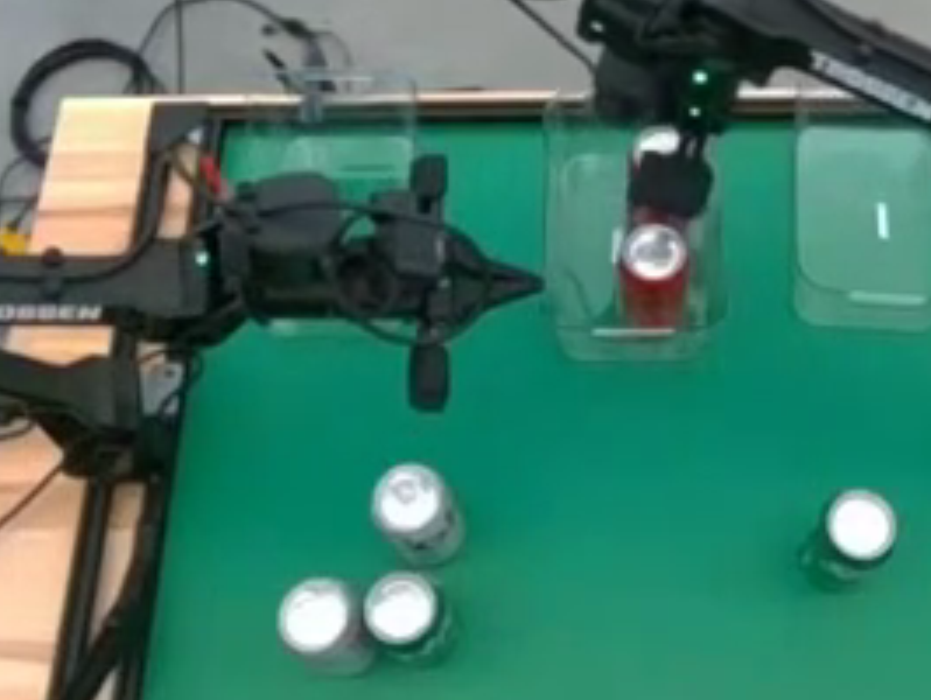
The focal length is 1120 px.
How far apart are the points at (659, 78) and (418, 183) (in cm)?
21.0
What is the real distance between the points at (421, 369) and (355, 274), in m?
0.084
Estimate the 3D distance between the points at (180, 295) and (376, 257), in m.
0.134
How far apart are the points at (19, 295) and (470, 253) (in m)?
0.300
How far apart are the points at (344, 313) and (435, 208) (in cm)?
10.8
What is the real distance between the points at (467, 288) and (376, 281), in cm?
6.8
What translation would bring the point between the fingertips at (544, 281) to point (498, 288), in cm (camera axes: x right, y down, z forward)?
-3.3, 0.5, -2.1
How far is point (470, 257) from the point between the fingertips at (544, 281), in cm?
6.2
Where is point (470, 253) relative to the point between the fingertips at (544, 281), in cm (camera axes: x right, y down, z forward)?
-5.3, -2.1, -2.5
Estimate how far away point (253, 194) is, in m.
0.730
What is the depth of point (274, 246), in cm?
71.5
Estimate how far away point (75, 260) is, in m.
0.747
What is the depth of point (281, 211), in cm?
72.5
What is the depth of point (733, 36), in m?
0.750
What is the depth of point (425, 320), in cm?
81.8
